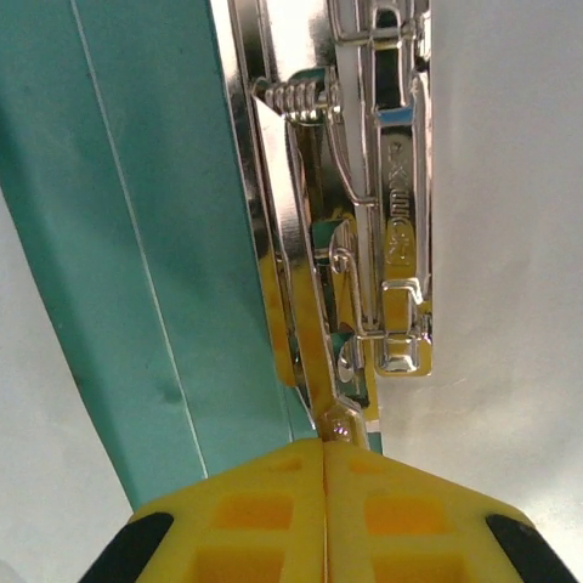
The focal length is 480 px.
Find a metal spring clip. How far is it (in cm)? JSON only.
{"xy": [328, 78], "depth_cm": 6.6}
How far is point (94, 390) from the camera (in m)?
0.095
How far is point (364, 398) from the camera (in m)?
0.090
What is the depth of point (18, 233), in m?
0.082
